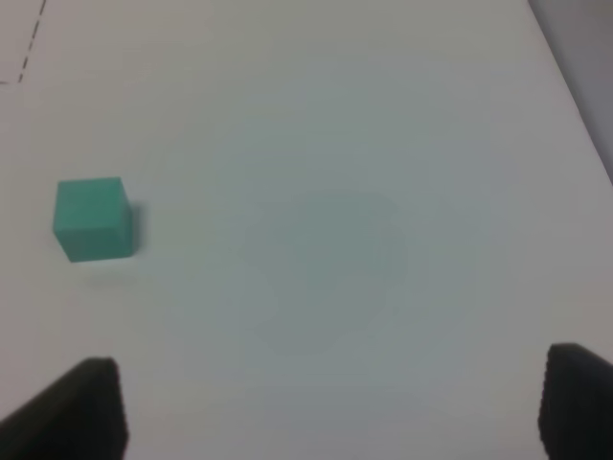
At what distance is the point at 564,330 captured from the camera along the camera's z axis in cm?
39.4

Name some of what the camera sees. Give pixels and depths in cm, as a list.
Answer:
- teal block (92, 218): 38.3 cm

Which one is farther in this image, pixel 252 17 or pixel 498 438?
pixel 252 17

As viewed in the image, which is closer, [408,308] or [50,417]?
[50,417]

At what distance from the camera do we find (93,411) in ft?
0.34

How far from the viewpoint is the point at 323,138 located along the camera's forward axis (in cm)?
48.3

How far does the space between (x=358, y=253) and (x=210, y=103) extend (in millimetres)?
192

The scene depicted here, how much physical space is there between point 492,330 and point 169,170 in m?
0.27

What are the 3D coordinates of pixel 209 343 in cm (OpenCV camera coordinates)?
(-6.4, 7.3, 37.7)

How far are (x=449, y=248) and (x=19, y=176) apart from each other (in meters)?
0.33

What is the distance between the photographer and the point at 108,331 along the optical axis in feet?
1.24

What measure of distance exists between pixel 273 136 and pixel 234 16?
0.16 metres

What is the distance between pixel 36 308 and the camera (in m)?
0.38

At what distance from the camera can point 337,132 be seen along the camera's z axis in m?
0.49

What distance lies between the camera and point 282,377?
367 millimetres

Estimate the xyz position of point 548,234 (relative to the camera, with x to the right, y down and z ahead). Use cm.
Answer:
(17.9, 0.3, 43.8)

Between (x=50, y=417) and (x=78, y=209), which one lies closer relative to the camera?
(x=50, y=417)

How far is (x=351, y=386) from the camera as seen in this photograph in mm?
365
